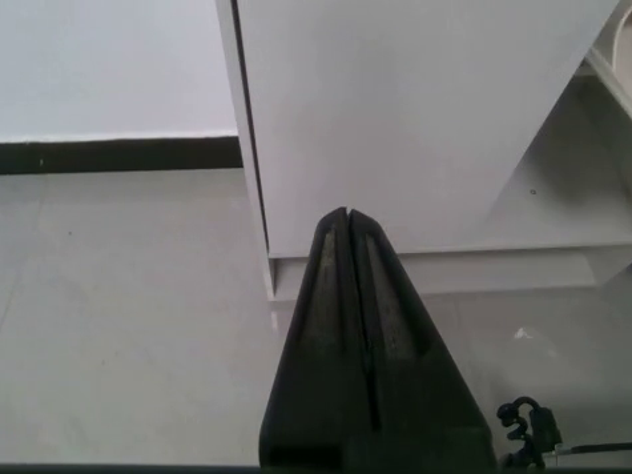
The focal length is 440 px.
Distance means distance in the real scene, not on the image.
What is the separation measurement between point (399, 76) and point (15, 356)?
637 millimetres

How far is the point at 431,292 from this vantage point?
2.196 feet

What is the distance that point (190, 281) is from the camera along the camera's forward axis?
0.68 m

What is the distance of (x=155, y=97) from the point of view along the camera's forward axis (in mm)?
680

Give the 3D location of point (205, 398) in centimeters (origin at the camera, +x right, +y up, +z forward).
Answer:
(-15.3, -22.3, 59.0)

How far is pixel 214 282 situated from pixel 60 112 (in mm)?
370

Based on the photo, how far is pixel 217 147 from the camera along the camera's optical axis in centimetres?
76.4

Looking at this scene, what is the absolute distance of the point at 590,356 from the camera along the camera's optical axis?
2.114 ft

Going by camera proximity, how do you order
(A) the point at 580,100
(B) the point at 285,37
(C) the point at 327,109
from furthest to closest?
(A) the point at 580,100
(C) the point at 327,109
(B) the point at 285,37

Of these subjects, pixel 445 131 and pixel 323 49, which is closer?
pixel 323 49

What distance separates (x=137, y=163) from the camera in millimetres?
775

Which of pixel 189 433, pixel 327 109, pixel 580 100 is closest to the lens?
pixel 327 109

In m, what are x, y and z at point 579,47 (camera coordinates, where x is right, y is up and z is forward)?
(0.195, 0.141, 0.326)

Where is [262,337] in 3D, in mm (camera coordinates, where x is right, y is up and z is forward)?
(-81, -149, 639)

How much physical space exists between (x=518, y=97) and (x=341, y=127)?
0.15 meters

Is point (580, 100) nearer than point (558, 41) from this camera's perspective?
No

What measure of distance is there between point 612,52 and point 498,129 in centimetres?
9.8

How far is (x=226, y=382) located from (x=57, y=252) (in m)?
0.36

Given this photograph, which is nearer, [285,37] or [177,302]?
[285,37]

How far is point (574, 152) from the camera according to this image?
2.089 feet

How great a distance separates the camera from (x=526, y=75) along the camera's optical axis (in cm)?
34.3

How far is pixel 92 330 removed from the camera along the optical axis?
0.63 meters

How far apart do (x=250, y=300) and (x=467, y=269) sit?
34.3 centimetres
